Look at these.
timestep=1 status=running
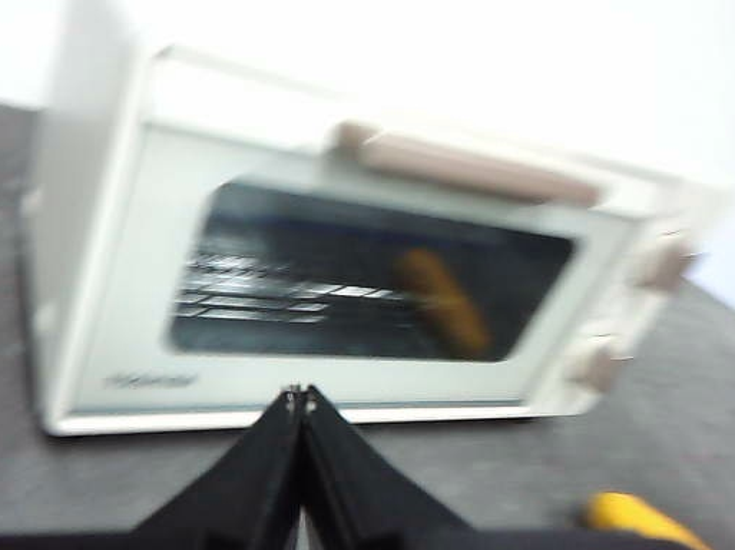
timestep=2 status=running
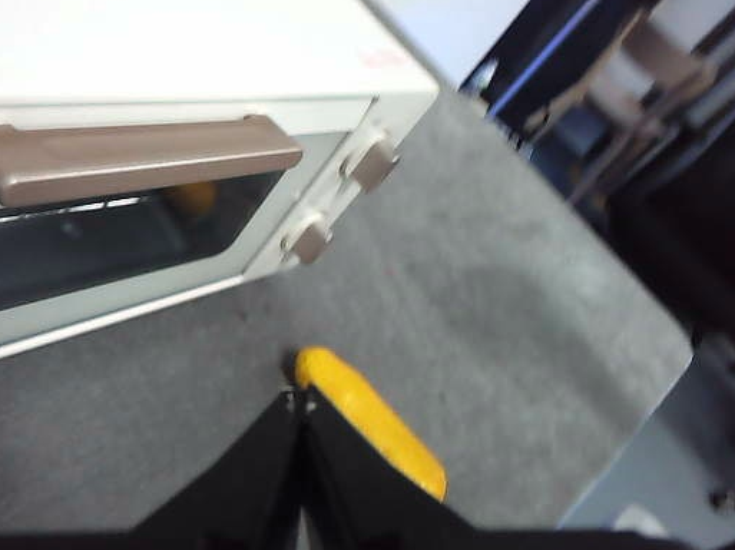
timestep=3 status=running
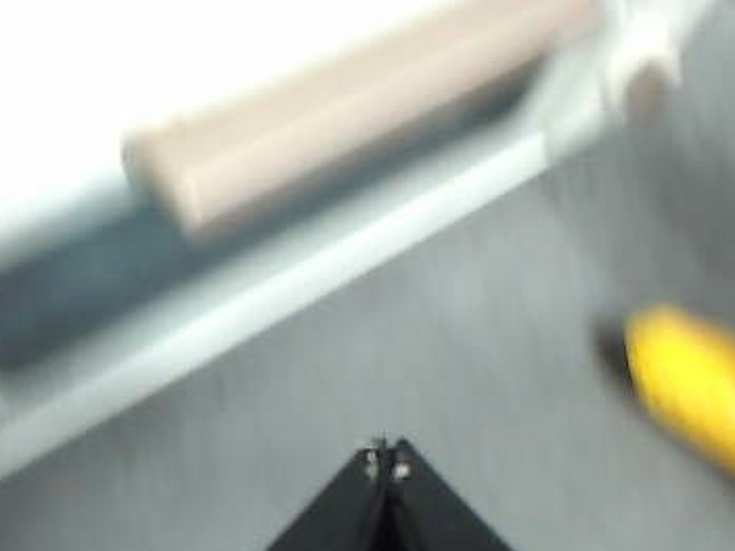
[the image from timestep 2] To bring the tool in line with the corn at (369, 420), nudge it right.
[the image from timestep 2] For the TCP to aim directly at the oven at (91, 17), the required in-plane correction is 8.1 cm to the left and 7.6 cm up.
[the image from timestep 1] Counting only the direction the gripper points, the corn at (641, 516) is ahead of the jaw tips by 20.4 cm.
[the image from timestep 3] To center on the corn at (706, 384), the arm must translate right.
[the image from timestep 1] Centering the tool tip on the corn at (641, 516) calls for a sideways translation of 19.8 cm to the right.
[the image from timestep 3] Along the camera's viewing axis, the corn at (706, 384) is 39.6 cm out.
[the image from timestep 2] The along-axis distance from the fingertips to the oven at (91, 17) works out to 16.4 cm.
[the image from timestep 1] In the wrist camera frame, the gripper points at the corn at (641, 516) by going down.
